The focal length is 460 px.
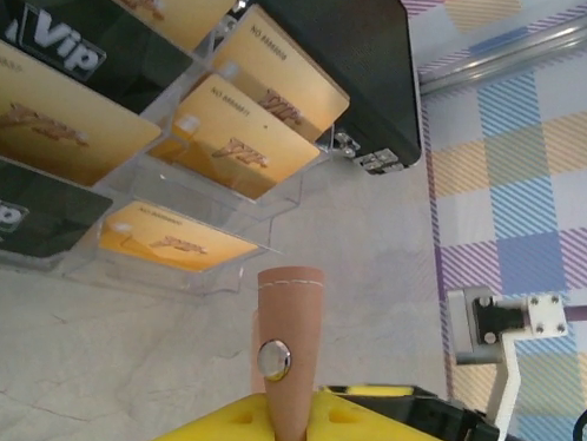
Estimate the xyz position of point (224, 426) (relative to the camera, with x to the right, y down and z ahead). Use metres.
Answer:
(-0.011, 0.034, 0.073)

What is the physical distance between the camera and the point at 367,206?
53.6 cm

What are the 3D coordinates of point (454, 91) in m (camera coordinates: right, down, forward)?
(0.285, -0.228, 0.835)

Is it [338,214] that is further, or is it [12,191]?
[338,214]

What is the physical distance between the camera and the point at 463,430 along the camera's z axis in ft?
0.64

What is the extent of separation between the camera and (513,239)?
72.6cm

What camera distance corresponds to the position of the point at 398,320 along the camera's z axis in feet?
1.83

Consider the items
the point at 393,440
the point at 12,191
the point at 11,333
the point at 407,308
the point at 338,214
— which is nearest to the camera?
the point at 393,440

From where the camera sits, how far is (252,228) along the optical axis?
35.3cm

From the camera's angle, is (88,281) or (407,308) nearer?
(88,281)

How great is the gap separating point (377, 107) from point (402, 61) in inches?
4.96

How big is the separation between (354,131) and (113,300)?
0.884 feet

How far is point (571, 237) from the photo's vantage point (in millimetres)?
680

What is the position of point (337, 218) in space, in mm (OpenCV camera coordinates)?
(45, -1, 471)

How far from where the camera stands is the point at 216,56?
208 mm

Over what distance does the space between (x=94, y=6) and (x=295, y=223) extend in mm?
266

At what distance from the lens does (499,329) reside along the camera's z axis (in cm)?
22.5

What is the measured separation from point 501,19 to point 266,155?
629 mm

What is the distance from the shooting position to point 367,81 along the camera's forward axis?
410 millimetres

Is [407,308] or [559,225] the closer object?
[407,308]

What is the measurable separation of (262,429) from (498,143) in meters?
0.80

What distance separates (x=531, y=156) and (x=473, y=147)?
93mm

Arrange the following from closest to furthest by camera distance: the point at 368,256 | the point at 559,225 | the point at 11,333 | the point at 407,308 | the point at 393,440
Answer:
1. the point at 393,440
2. the point at 11,333
3. the point at 368,256
4. the point at 407,308
5. the point at 559,225
